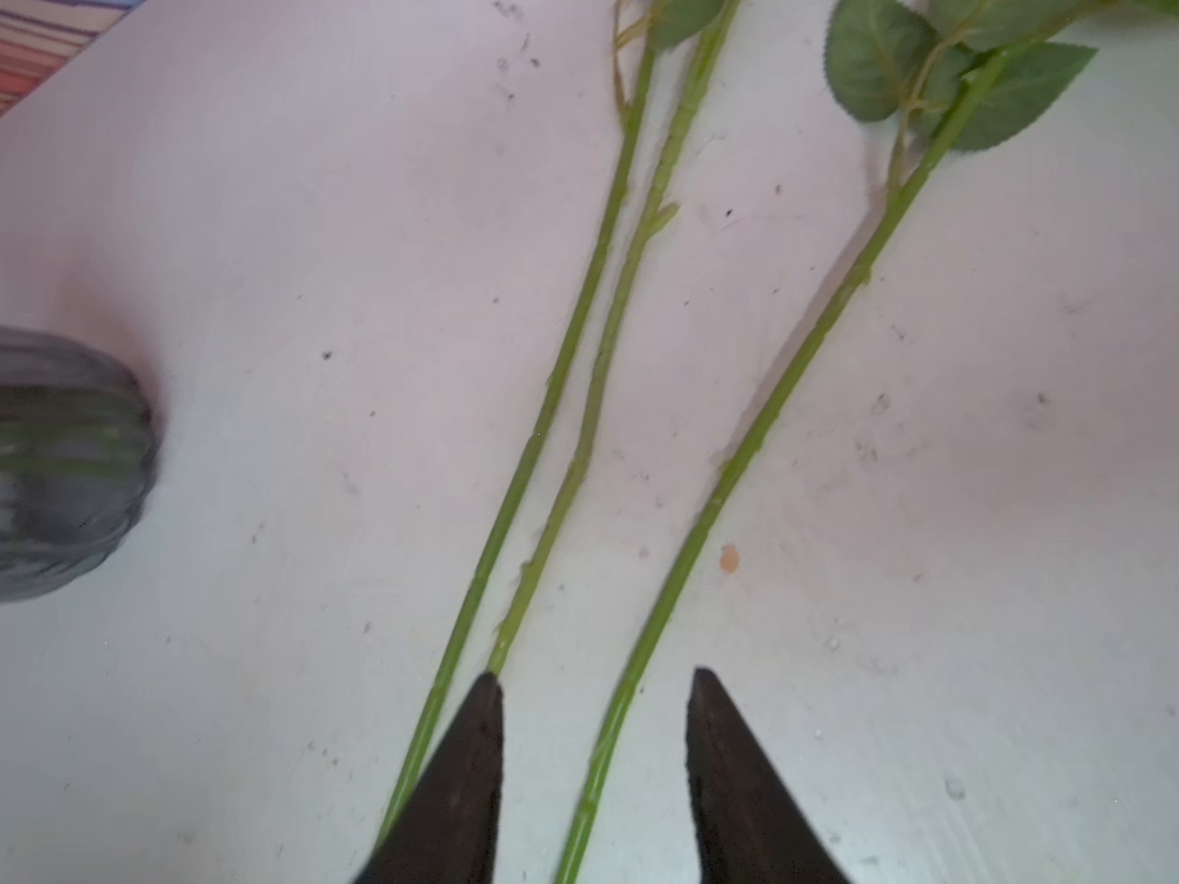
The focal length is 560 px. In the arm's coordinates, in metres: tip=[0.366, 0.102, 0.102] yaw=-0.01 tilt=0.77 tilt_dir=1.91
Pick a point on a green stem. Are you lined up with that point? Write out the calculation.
Green stem: pixel (708, 49)
Where the gripper would land, going straight down: (664, 625)
Offset right in the picture: about 0.025 m
Offset up in the picture: about 0.184 m
Picture right, in the arm's axes = (cos(yaw), sin(yaw)) = (cos(-0.01), sin(-0.01)) = (1.000, -0.010)
Picture up, in the arm's axes = (-sin(yaw), cos(yaw)) = (0.010, 1.000)
Move = offset right * picture right + offset up * picture up = 0.025 * (1.000, -0.010) + 0.184 * (0.010, 1.000) = (0.027, 0.184) m
Target = tip + move = (0.366, 0.102) + (0.027, 0.184) = (0.393, 0.286) m
Distance to move = sqrt(0.027^2 + 0.184^2) = 0.186 m
Lined up (within 0.02 m)? 0.186 >= 0.02, so no
